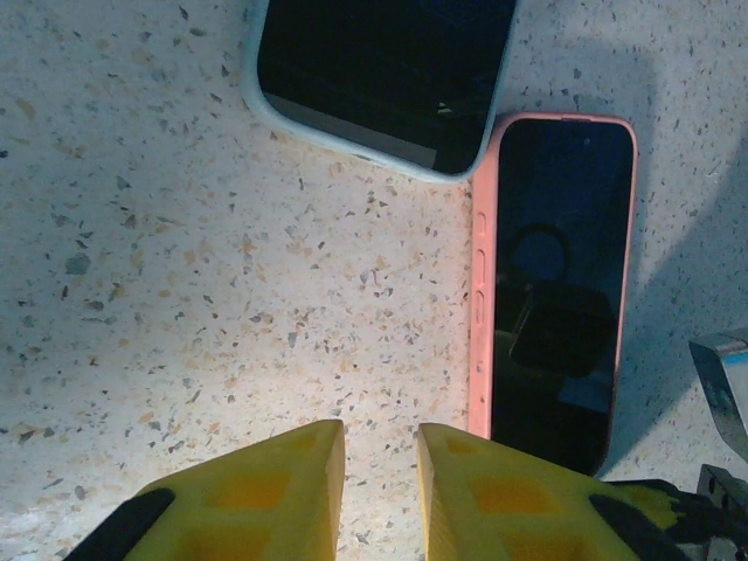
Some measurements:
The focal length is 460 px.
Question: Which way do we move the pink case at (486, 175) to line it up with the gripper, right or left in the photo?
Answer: left

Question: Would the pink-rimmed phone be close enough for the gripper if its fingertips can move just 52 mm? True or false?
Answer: False

